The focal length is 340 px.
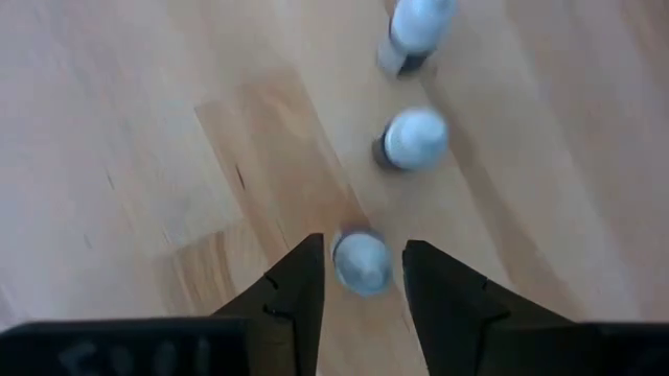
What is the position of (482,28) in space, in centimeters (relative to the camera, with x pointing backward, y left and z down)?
(-14.1, -6.1, -6.8)

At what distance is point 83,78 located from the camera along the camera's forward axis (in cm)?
13.1

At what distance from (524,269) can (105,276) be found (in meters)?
0.171

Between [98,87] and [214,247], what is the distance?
7.8 centimetres

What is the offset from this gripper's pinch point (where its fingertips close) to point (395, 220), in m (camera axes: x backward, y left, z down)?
(-0.029, -0.014, -0.007)

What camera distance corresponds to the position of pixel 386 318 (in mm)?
139

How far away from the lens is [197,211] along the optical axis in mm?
134

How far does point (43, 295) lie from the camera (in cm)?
13.0

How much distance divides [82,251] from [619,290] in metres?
0.224

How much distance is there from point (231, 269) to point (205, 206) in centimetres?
2.7

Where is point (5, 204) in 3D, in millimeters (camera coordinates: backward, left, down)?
(-130, 128, 5)

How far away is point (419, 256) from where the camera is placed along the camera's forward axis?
0.299ft

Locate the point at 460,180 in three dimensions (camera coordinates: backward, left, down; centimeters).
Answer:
(-14.1, -5.1, -0.5)

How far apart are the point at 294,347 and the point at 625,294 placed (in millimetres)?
158

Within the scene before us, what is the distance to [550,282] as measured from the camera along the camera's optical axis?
0.143 meters

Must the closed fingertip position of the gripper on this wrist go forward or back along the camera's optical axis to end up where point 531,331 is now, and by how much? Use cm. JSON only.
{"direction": "back", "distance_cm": 6.0}

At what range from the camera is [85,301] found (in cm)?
13.1

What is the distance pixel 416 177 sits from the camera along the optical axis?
139 mm

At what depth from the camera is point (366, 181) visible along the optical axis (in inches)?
5.44

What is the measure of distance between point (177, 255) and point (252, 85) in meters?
0.074

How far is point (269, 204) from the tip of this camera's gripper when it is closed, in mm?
48

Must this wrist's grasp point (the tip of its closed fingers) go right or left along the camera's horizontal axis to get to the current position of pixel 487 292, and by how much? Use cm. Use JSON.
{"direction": "right", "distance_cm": 2.1}
